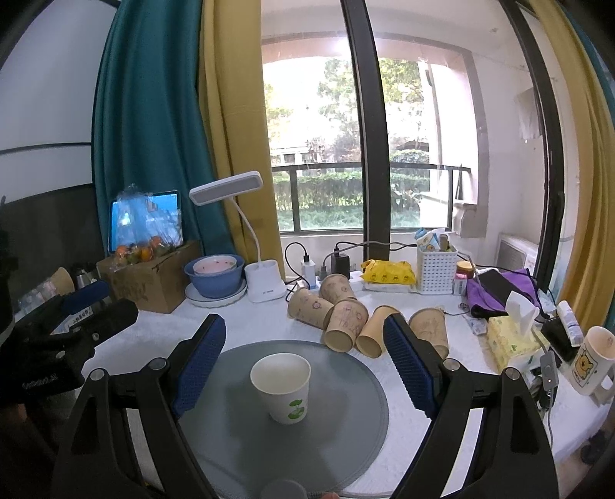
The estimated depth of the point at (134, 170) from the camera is 596 millimetres.
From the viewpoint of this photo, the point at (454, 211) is 1969 millimetres away.
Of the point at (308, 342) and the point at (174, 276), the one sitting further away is the point at (174, 276).
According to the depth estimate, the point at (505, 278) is 428 millimetres from the camera.
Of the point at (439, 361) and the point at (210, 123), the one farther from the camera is the point at (210, 123).
